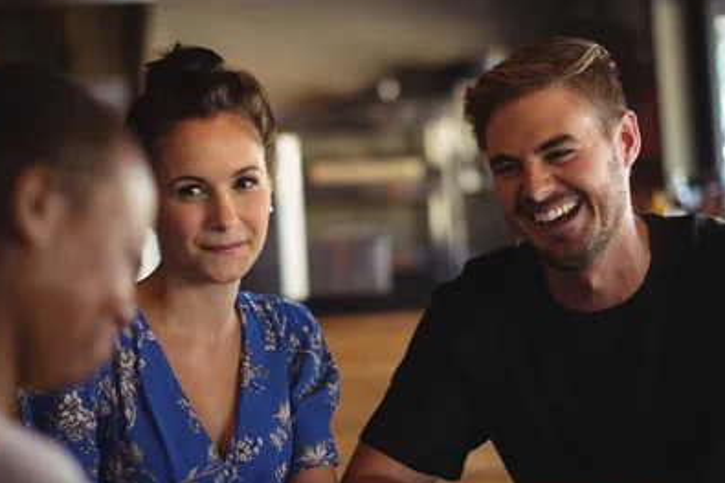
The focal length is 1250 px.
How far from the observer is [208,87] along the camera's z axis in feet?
5.94

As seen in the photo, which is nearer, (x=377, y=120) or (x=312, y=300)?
(x=312, y=300)

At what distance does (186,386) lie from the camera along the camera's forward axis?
6.01 ft

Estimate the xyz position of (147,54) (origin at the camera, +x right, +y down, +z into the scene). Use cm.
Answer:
(-113, -99, 660)

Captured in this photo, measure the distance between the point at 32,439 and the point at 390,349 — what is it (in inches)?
115

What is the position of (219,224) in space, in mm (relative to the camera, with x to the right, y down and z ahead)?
(-199, -23, 1738)

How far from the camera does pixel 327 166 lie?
278 inches

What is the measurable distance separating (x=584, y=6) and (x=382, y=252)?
190 cm

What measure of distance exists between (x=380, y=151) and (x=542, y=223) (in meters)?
5.37

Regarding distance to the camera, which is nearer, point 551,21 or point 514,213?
point 514,213

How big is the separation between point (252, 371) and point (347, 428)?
4.98 ft

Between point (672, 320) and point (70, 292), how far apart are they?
3.92ft

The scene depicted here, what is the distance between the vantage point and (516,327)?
5.99 ft

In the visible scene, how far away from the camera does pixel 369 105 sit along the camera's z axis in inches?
279

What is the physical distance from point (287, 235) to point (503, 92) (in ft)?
16.9

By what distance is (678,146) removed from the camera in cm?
684

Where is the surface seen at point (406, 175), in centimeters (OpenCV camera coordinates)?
(25, -37, 707)

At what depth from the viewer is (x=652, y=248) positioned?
6.10ft

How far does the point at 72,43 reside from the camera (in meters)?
6.37

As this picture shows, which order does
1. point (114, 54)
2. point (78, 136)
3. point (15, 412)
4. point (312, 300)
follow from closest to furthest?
point (78, 136) → point (15, 412) → point (312, 300) → point (114, 54)

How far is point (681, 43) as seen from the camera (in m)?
6.94

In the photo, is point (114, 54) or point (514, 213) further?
point (114, 54)

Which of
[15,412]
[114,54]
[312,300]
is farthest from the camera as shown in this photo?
[114,54]
